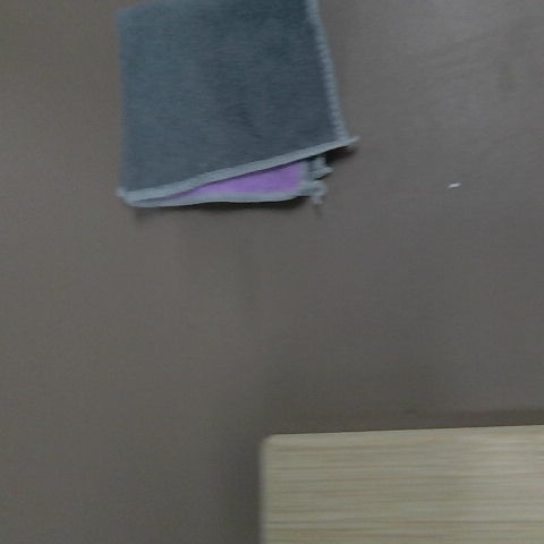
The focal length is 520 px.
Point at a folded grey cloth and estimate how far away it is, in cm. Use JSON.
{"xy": [226, 98], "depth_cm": 30.8}
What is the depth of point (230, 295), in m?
0.304
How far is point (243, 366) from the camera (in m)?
0.299
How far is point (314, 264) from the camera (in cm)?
29.9
